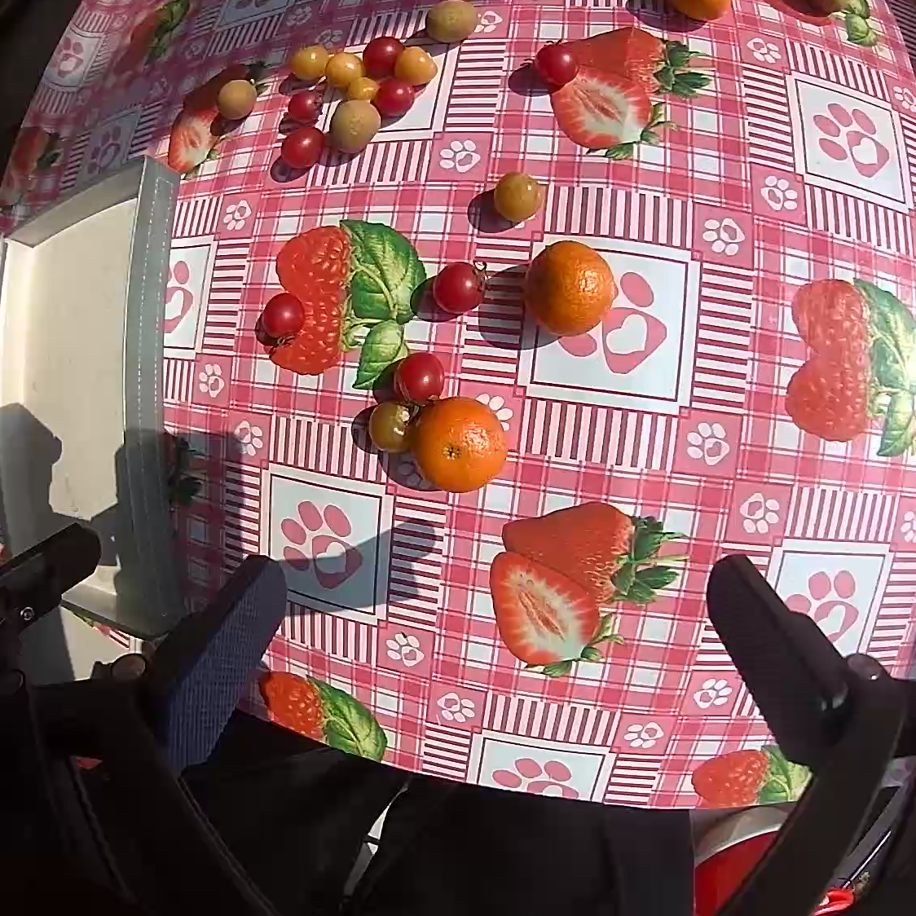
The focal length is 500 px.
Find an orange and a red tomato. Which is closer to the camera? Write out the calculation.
Orange: pixel (459, 439), depth ≈ 19.3 cm
Red tomato: pixel (301, 149), depth ≈ 21.9 cm
Depths: 19.3 < 21.9
Closer: orange
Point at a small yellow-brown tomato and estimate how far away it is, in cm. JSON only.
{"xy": [517, 197], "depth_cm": 20.0}
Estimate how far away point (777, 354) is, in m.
0.200
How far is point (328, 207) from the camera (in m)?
0.234
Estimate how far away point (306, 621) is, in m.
0.242
